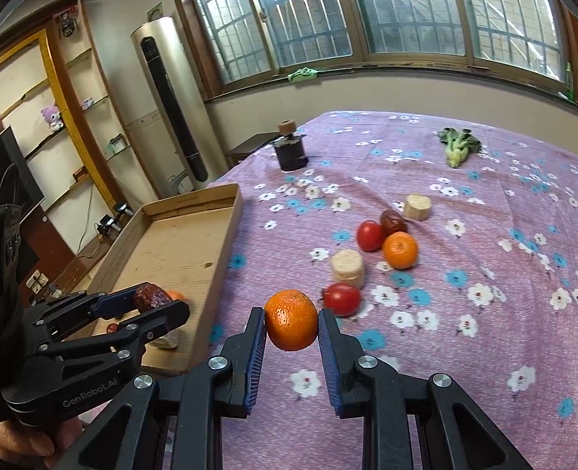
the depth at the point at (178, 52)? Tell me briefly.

143.3 centimeters.

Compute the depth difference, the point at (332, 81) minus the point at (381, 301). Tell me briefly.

Roughly 104.8 centimeters farther from the camera.

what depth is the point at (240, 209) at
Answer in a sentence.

I'd say 37.4 centimeters.

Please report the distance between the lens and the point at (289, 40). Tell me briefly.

Roughly 140.7 centimeters.

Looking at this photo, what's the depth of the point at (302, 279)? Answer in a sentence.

It's roughly 26.1 centimeters from the lens.

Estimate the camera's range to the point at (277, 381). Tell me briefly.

18.0 centimeters.

